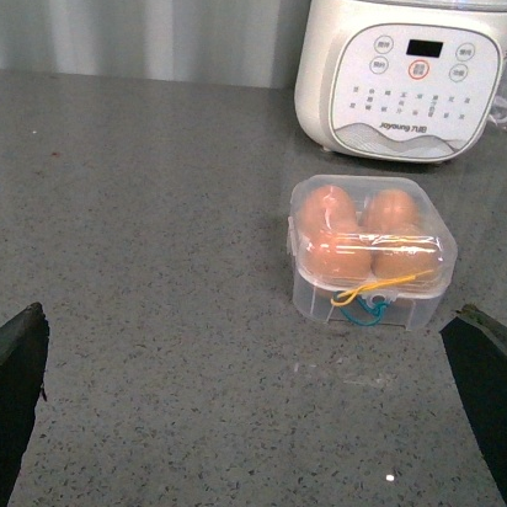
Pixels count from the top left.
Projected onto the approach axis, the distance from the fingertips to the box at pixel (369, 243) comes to 17.6 centimeters.
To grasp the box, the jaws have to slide right.
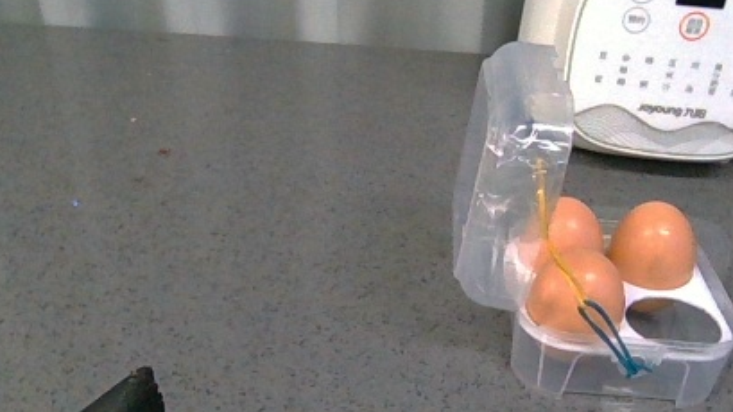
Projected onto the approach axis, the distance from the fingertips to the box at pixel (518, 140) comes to 17.0 centimeters.
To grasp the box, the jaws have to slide right.
